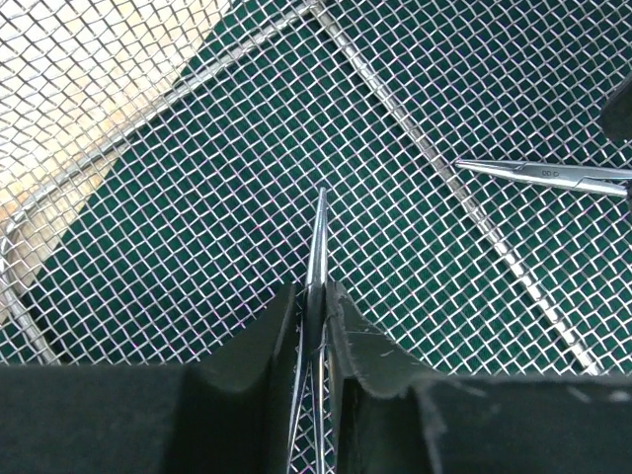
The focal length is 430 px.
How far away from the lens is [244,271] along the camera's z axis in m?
0.155

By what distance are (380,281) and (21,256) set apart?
0.430 feet

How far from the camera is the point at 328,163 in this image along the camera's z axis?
0.160 meters

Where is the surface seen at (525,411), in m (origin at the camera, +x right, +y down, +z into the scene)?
(0.016, 0.013, 0.032)

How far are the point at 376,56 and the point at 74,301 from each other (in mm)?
145

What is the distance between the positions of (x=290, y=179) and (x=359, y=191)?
26mm

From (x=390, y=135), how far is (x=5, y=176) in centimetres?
14.5

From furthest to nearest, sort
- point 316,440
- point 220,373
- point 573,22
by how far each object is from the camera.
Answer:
point 573,22 > point 316,440 > point 220,373

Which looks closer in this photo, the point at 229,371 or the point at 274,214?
the point at 229,371

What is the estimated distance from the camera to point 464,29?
6.54 inches

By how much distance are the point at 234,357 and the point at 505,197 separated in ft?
0.405

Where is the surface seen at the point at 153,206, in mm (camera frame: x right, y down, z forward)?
(-60, -11, 157)

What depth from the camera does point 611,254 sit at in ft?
0.525

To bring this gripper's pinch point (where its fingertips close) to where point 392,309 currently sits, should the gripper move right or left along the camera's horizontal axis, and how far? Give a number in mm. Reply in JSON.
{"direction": "right", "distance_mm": 29}

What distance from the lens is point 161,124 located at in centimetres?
15.9

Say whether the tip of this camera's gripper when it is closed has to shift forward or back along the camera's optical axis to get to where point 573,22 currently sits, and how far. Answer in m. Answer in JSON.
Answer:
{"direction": "forward", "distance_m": 0.019}

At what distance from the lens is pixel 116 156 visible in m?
0.158

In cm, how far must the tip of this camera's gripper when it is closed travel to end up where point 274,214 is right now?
3.2

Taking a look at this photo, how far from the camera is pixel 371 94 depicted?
0.162m

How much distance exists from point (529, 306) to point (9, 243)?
0.637 ft

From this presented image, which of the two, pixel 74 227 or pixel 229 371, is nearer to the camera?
pixel 229 371

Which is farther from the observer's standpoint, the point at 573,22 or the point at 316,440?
the point at 573,22

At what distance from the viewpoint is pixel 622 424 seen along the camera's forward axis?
0.101ft

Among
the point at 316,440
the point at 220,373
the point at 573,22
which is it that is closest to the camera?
the point at 220,373

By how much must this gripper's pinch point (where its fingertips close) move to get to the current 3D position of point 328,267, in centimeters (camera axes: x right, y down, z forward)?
(0.6, -0.8, 0.7)

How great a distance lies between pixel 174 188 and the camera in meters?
0.158

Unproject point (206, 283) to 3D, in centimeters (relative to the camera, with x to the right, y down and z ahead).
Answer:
(-4.0, 1.7, 15.6)
